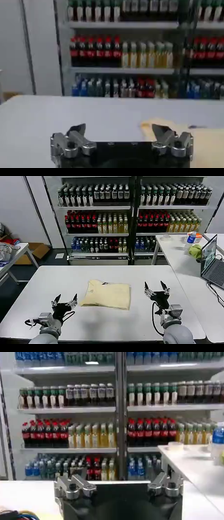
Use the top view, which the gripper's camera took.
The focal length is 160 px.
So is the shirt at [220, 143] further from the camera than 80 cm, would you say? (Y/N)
N.
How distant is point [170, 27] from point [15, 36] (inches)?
68.8 in.
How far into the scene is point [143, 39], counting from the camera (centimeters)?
159.0 cm.
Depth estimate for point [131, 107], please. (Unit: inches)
22.3 in.
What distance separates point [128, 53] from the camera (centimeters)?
135.4 cm.
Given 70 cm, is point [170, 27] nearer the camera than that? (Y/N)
N.
